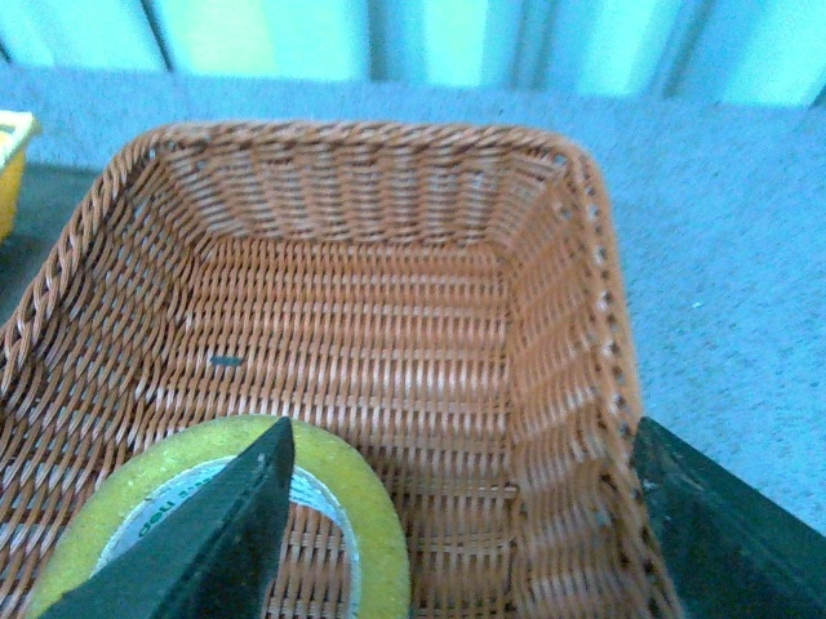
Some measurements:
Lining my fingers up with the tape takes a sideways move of three centimetres left.
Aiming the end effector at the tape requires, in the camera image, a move down.
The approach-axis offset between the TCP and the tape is four centimetres.
